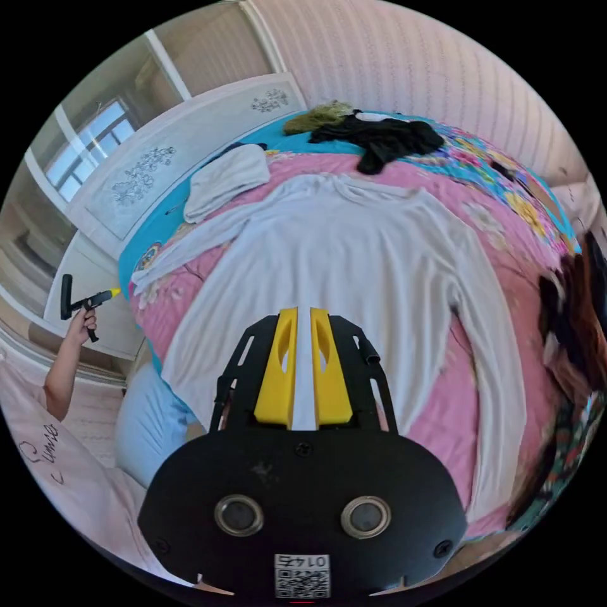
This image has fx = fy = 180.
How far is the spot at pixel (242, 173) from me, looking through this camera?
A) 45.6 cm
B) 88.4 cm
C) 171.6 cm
A)
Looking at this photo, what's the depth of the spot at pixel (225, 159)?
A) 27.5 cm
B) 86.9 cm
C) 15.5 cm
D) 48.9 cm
D)
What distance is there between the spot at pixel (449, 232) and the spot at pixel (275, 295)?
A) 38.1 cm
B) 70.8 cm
A)
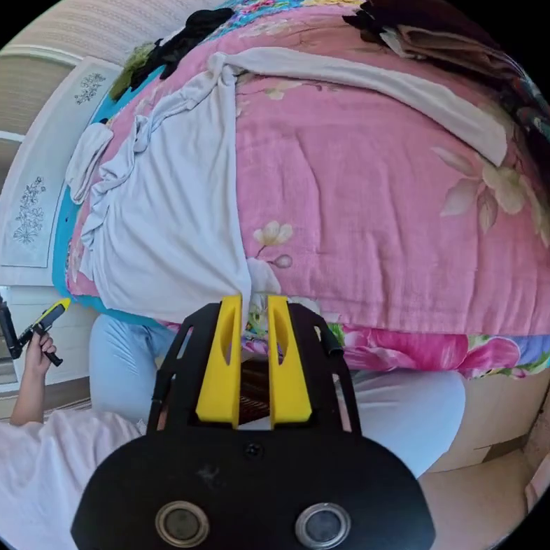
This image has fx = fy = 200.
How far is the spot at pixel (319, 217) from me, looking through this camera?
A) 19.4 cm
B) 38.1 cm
A)
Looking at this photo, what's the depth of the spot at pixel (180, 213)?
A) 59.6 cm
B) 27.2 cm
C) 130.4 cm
B)
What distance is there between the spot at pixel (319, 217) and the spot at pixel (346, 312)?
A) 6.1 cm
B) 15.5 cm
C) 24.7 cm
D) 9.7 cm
D)
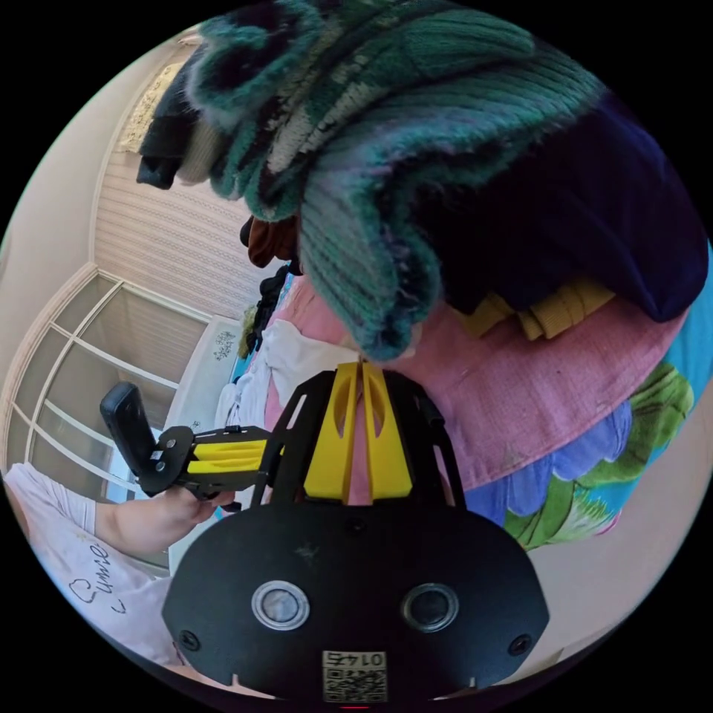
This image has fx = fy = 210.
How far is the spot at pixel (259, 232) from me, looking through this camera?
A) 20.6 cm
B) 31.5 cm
B)
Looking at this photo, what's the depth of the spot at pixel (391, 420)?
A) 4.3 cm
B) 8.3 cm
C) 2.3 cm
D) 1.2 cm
B)
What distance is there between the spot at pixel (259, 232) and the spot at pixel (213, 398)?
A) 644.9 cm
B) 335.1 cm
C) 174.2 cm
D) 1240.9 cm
C)
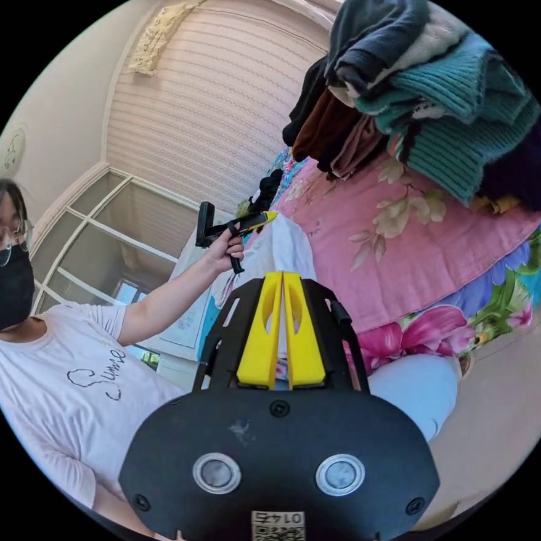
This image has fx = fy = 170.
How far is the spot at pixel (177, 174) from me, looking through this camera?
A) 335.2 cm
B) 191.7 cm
B)
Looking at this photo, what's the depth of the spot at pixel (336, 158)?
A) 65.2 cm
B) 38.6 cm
B)
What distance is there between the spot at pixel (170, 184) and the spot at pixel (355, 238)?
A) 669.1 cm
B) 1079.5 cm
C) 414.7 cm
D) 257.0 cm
D)
